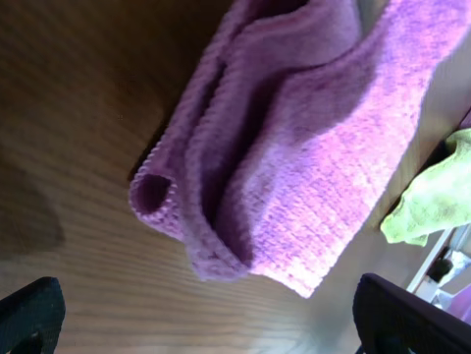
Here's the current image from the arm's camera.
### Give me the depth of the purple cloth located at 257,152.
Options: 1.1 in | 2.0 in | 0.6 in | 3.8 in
3.8 in

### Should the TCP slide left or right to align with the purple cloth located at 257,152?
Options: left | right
right

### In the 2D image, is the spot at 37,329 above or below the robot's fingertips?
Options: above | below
below

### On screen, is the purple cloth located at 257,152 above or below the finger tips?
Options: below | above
above

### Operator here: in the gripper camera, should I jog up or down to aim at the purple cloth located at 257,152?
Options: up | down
up

